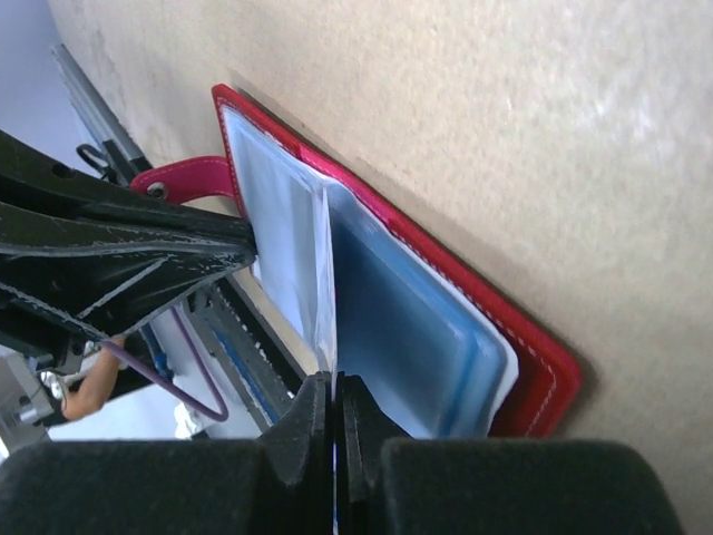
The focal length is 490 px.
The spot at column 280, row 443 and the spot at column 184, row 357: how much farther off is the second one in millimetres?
533
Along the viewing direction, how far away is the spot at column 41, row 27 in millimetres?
546
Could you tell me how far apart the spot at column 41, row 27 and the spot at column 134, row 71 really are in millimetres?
360
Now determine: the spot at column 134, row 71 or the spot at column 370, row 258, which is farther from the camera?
spot at column 134, row 71
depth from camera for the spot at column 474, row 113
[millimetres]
96
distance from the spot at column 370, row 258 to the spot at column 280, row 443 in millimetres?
62
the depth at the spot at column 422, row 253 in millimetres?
120
